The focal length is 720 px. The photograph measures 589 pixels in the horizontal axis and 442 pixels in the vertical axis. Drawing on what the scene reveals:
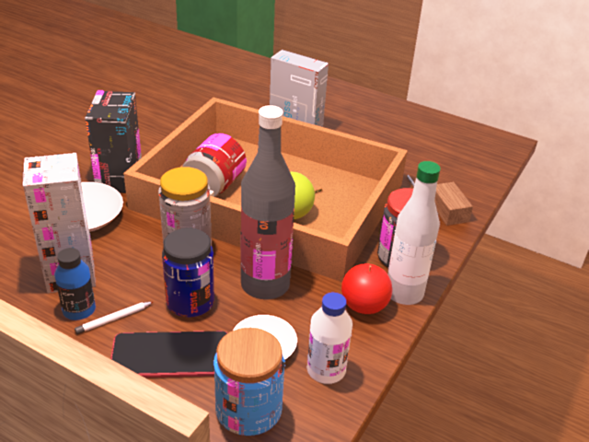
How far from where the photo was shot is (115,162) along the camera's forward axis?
48.52 inches

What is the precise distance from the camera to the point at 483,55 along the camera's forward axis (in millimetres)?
2223

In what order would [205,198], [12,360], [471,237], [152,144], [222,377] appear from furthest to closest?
[152,144]
[471,237]
[205,198]
[222,377]
[12,360]

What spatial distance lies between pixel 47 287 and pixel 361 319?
467 millimetres

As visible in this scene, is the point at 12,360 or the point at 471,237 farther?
the point at 471,237

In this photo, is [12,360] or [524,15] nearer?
[12,360]

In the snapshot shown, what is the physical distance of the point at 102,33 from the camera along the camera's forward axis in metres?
1.79

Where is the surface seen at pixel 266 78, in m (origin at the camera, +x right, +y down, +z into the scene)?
(-0.064, -0.326, 1.644)

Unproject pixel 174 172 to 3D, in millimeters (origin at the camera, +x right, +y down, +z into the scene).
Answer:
(-180, -72, 1074)

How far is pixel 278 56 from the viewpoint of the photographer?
4.386 feet

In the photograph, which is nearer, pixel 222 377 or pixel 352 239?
pixel 222 377

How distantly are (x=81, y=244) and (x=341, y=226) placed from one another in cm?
43.4

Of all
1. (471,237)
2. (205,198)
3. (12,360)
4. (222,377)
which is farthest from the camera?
(471,237)

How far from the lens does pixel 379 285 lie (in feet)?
3.37

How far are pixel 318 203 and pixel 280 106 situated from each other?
0.23 m

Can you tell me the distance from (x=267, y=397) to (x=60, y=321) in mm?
356

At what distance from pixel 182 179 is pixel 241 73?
0.66 metres

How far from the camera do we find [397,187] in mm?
1303

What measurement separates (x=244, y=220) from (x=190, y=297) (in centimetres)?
13.3

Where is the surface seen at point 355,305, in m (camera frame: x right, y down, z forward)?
(0.089, 0.122, 1.036)

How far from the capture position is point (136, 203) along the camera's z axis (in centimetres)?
122.1

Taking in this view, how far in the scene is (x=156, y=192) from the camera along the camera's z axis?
118.4 cm

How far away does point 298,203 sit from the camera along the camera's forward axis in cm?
118.4
